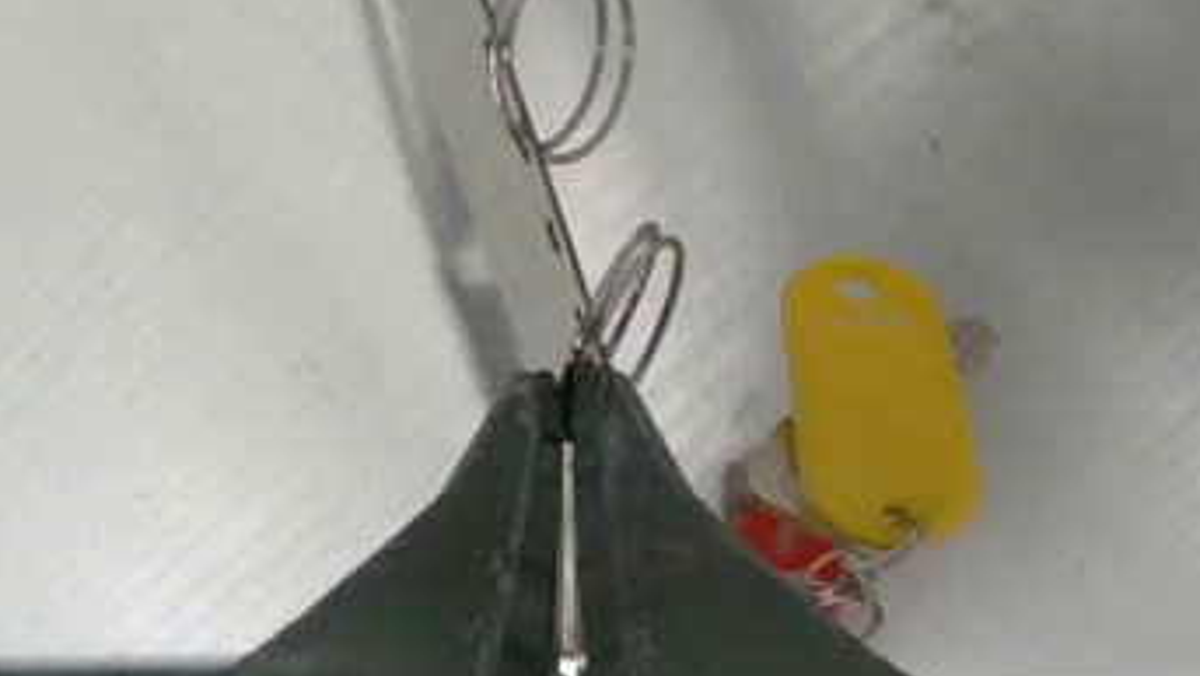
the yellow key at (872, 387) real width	2.7 centimetres.
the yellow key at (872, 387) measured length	4.7 centimetres.
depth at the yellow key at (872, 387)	24.0 centimetres.
